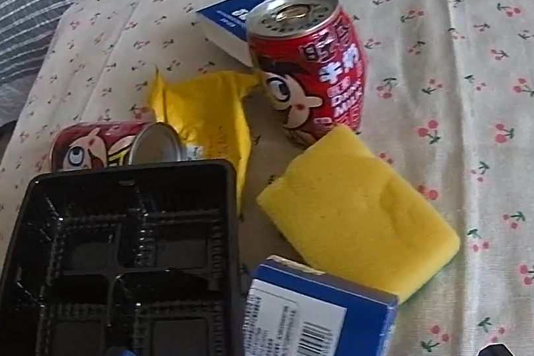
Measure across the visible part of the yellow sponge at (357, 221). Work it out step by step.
Physical span ≈ 8.7 cm
Opposite edges: (296, 159), (420, 286)
Span in the image = √((420 - 296)² + (286 - 159)²) = 177 px
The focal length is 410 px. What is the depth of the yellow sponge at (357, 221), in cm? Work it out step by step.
Distance from the camera = focal length × physical span / span in the image = 410 × 8.7 / 177 = 20.2 cm
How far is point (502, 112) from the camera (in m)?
0.219
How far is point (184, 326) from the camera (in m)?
0.177
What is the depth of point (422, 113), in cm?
23.1
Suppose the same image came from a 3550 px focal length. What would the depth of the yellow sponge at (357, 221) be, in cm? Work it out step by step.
Distance from the camera = focal length × physical span / span in the image = 3550 × 8.7 / 177 = 174.5 cm
